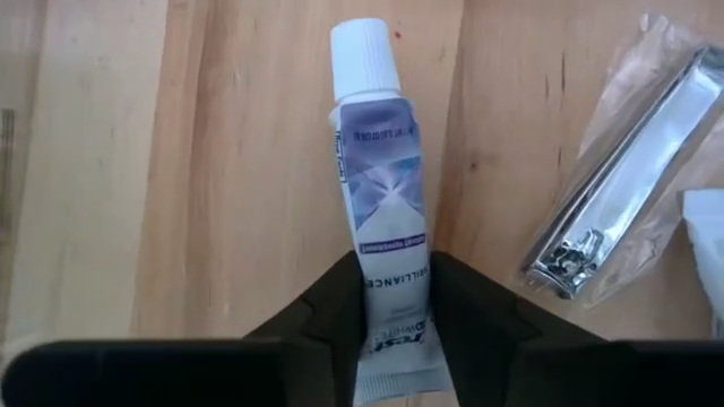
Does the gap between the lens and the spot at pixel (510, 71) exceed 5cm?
Yes
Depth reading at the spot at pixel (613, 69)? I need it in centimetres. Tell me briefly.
Roughly 10.0cm from the viewpoint.
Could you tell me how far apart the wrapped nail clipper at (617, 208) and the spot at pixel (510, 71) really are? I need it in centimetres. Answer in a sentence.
It's about 4.6cm.
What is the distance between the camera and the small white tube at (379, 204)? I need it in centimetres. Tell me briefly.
Somewhere near 8.6cm.
